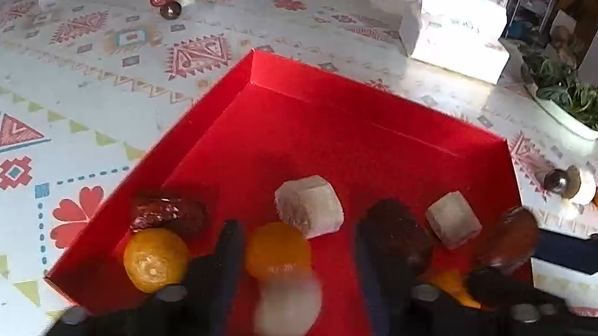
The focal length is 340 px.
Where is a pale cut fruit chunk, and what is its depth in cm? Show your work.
Position in the image: (308, 205)
Endpoints: (279, 215), (338, 199)
Size in pixels = √((338 - 279)² + (215 - 199)²) = 61 px
Physical size ≈ 3.4 cm
Distance = focal length · physical size / size in pixels = 340 · 3.4 / 61 = 19.0 cm
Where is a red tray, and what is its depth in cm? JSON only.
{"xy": [275, 121], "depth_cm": 26.3}
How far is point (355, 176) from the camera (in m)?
0.234
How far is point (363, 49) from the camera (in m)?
0.405
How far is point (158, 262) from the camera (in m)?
0.134
